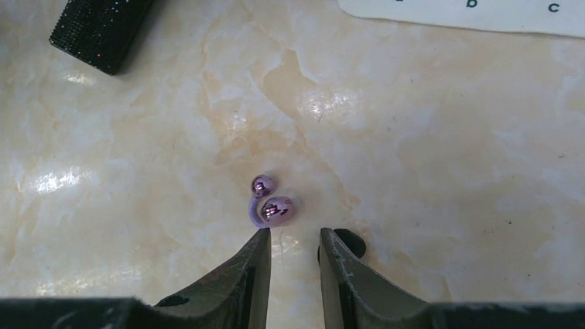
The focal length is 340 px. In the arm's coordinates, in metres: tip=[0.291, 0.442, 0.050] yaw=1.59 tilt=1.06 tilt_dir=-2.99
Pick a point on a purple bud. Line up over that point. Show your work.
Purple bud: pixel (275, 209)
Spot straight below the gripper: (310, 236)
Error right in the image ≈ -0.015 m
Error up in the image ≈ 0.013 m
Image right, in the arm's axes = (cos(yaw), sin(yaw)) = (cos(1.59), sin(1.59)) = (-0.019, 1.000)
Image up, in the arm's axes = (-sin(yaw), cos(yaw)) = (-1.000, -0.019)
Move = error right × image right + error up × image up = -0.015 × (-0.019, 1.000) + 0.013 × (-1.000, -0.019) = (-0.013, -0.015) m
New position = tip + move = (0.291, 0.442) + (-0.013, -0.015) = (0.278, 0.427) m
Distance to move = √((-0.013)² + (-0.015)²) = 0.01985 m
Already lined up (within 0.02 m)? 0.01985 < 0.02, so yes
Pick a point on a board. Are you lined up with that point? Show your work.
Board: pixel (518, 19)
Spot straight below the gripper: (310, 236)
Error right in the image ≈ 0.110 m
Error up in the image ≈ 0.107 m
Image right, in the arm's axes = (cos(yaw), sin(yaw)) = (cos(1.59), sin(1.59)) = (-0.019, 1.000)
Image up, in the arm's axes = (-sin(yaw), cos(yaw)) = (-1.000, -0.019)
Move = error right × image right + error up × image up = 0.110 × (-0.019, 1.000) + 0.107 × (-1.000, -0.019) = (-0.109, 0.108) m
New position = tip + move = (0.291, 0.442) + (-0.109, 0.108) = (0.182, 0.550) m
Distance to move = √((-0.109)² + 0.108²) = 0.153 m
Lined up (within 0.02 m)? 0.153 ≥ 0.02, so no
